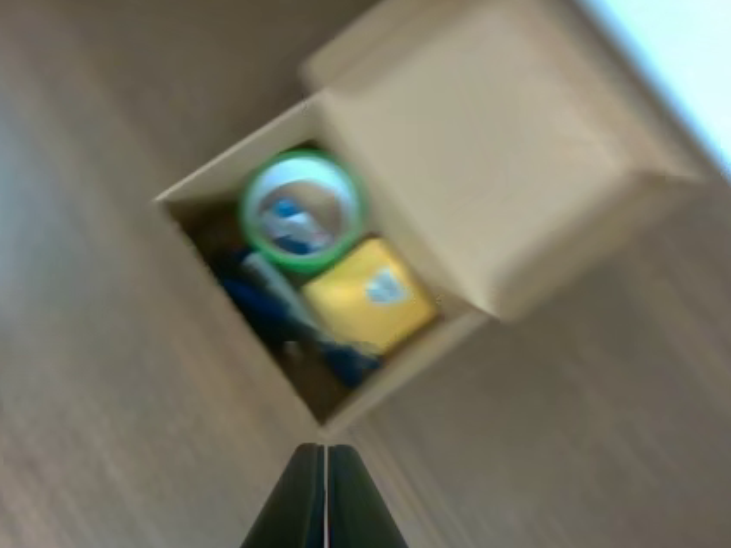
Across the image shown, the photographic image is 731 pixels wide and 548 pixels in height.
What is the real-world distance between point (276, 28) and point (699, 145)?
0.405 metres

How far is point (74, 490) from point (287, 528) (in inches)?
17.23

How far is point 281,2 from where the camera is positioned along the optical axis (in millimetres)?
508

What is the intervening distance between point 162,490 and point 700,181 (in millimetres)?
538

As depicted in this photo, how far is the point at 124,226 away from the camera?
45.6 cm

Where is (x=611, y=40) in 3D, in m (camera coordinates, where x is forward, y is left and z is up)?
(0.541, -0.233, 0.223)

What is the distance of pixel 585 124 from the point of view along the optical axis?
37.3 cm

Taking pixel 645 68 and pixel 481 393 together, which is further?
pixel 645 68

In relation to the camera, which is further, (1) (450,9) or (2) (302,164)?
(2) (302,164)

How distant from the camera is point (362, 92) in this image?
0.385 meters

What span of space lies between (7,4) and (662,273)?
0.632 meters

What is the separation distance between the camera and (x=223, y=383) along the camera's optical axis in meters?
0.446

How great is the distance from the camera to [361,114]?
0.385 m

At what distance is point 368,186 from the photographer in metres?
0.416

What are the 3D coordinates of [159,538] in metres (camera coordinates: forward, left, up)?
(0.421, 0.159, -0.203)

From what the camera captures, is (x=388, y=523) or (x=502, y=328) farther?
(x=502, y=328)

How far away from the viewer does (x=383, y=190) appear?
1.295 ft

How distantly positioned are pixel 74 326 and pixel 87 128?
17.1 centimetres

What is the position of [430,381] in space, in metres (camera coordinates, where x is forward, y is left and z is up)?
(0.467, -0.052, -0.089)

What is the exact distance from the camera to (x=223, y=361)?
0.449 meters

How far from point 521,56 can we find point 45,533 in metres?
0.490

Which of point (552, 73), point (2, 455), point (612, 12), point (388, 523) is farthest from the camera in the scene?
point (612, 12)

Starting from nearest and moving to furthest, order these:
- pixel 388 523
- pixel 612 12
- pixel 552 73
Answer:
pixel 388 523 → pixel 552 73 → pixel 612 12
